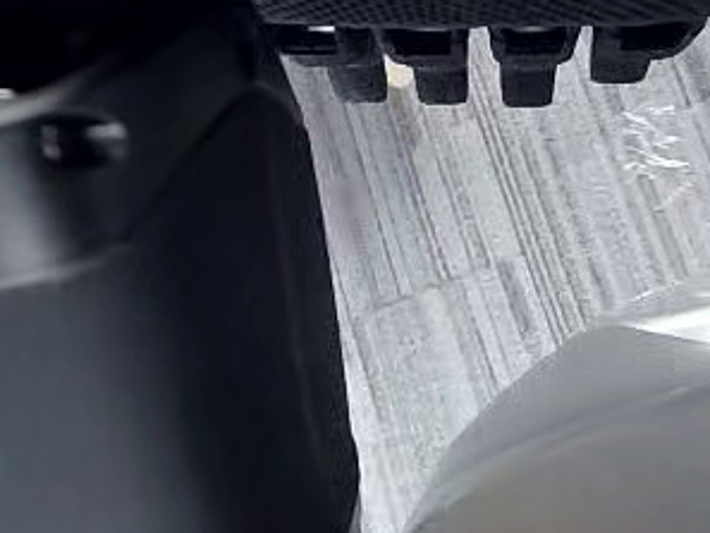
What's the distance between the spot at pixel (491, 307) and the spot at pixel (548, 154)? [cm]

It's about 14.4 cm.

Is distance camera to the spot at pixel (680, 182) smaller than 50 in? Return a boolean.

true

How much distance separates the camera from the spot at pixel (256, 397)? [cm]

About 6.4 cm from the camera.

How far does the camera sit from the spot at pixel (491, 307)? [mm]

634 mm.

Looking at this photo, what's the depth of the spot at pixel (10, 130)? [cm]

Roughly 4.8 cm.

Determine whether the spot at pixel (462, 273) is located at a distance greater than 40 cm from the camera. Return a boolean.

true

